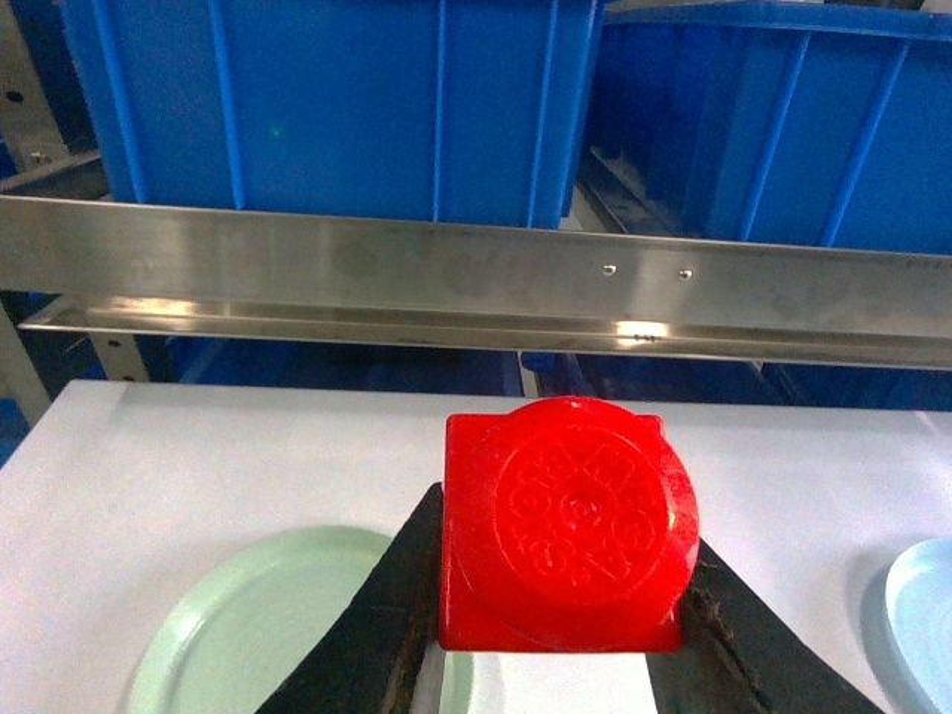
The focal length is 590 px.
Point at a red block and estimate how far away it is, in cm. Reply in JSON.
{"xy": [570, 506], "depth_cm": 6.9}
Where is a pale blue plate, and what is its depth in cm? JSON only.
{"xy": [920, 573], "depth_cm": 42.9}
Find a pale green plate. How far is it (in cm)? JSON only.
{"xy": [243, 628], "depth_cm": 35.6}
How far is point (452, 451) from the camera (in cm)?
8.1
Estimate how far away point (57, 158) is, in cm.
49.6
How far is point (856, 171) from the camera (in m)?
0.418
